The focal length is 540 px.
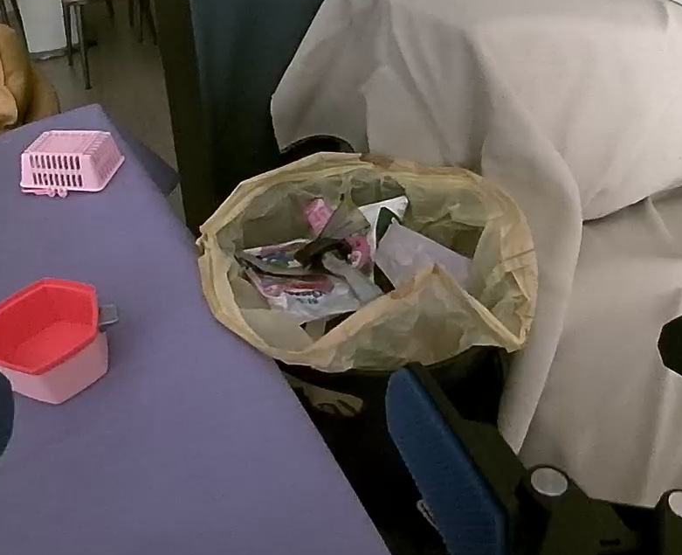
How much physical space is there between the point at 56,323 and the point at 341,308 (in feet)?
0.549

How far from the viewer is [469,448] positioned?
8.7 centimetres

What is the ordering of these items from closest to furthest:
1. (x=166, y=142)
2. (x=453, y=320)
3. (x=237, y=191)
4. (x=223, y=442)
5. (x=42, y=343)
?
(x=223, y=442) → (x=42, y=343) → (x=453, y=320) → (x=237, y=191) → (x=166, y=142)

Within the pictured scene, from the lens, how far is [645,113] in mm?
459

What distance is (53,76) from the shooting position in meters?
2.215

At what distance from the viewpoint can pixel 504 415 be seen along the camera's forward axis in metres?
0.368

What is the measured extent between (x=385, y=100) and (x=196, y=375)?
30.8 cm

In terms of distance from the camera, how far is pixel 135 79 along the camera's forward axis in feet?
6.829

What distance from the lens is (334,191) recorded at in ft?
1.481

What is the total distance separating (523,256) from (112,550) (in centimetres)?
28.8

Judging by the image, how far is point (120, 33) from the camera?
2671 millimetres

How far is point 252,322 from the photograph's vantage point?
0.924ft

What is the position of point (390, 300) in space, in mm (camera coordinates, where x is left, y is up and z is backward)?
(-28, -12, -296)

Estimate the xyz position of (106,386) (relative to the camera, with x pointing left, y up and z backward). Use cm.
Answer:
(11.9, -5.9, -25.6)

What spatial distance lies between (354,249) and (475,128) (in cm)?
14.4

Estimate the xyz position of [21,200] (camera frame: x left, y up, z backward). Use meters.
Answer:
(0.269, 0.064, -0.394)

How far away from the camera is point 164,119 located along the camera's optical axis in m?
1.793

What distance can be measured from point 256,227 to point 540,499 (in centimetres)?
35.9

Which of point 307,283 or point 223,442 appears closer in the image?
point 223,442

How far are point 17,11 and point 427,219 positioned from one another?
3001 millimetres

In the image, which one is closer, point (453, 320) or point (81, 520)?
point (81, 520)

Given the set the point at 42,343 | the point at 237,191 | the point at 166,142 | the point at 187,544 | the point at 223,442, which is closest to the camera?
the point at 187,544

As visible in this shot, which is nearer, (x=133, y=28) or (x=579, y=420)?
(x=579, y=420)
